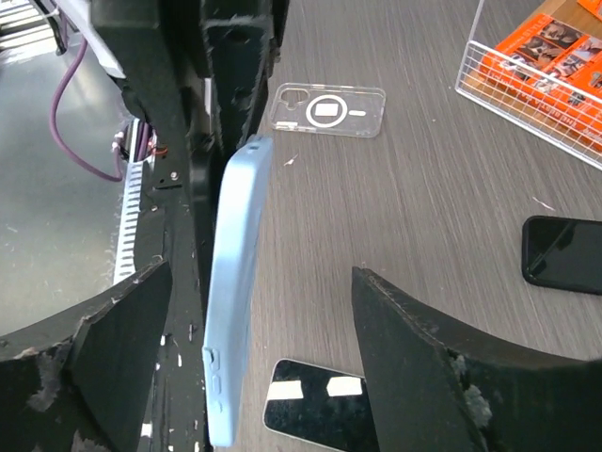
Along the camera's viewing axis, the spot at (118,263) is 20.2 in out.
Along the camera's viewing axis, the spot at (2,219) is 22.7 in out.
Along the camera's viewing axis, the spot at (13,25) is 30.7 in out.
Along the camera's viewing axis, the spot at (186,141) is 6.8 in out.
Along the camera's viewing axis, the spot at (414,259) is 18.1 in out.
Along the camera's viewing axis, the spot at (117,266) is 20.2 in out.
